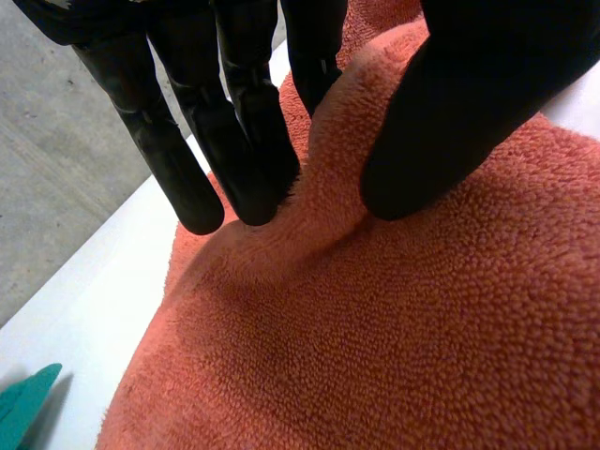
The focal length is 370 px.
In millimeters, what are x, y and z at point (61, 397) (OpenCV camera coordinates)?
(-137, 97, 208)

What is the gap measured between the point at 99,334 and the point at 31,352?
10.7cm

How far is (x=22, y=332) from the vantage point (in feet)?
1.167

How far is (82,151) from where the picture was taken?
484 millimetres

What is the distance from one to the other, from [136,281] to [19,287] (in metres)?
0.280

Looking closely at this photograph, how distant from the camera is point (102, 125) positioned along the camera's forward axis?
50.0 cm

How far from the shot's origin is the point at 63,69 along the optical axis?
469 mm

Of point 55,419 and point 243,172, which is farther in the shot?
point 55,419

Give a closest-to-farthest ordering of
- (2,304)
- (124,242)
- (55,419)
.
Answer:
(55,419) < (124,242) < (2,304)

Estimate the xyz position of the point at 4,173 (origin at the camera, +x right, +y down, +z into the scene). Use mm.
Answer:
(-348, -64, 428)

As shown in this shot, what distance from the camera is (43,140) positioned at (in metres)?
0.455

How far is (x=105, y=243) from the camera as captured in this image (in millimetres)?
407

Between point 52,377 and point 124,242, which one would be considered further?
point 124,242

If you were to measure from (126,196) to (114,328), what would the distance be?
33.6 centimetres

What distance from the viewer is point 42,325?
329mm

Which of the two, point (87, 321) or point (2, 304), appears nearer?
point (87, 321)

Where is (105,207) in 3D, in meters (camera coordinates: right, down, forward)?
(-0.269, -0.028, 0.503)

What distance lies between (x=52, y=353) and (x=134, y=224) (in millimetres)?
156

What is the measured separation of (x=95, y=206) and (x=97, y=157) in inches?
2.61

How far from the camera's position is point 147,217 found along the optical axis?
37.5 cm

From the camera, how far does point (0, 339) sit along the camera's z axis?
388mm

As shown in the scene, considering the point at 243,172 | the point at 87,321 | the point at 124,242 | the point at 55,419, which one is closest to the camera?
the point at 243,172

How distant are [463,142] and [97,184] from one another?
0.526m
